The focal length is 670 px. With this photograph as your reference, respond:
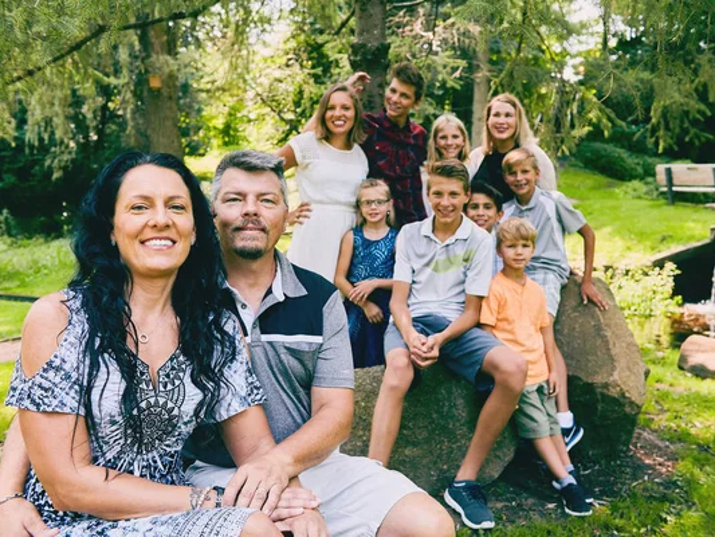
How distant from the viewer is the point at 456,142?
440 cm

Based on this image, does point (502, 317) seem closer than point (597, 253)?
Yes

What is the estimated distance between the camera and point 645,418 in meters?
4.97

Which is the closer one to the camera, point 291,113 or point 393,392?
point 393,392

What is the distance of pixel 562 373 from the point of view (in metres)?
4.01

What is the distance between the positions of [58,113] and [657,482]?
299 inches

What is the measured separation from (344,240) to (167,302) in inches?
78.7

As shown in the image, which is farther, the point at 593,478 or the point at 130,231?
the point at 593,478

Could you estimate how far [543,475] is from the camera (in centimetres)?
400

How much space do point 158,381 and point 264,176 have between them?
0.87 m

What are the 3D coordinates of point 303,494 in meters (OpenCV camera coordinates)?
(-0.17, 0.70, 2.05)

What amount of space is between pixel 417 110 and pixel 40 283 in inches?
268

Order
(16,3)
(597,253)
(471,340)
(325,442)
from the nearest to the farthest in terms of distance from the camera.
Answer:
(325,442) < (16,3) < (471,340) < (597,253)

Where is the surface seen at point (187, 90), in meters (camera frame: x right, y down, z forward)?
(-3.84, -4.01, 15.06)

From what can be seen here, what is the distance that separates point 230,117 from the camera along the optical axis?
48.8 feet

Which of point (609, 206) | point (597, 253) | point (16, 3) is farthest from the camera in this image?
point (609, 206)

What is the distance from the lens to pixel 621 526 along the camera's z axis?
3442 millimetres

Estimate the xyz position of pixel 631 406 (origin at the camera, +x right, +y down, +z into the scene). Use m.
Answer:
(1.70, 0.85, 4.09)

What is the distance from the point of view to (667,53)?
11.4ft

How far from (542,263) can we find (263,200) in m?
2.39

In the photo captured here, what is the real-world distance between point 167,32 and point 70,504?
27.1ft

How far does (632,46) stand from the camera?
19.1 meters

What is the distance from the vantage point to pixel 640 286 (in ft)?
34.2
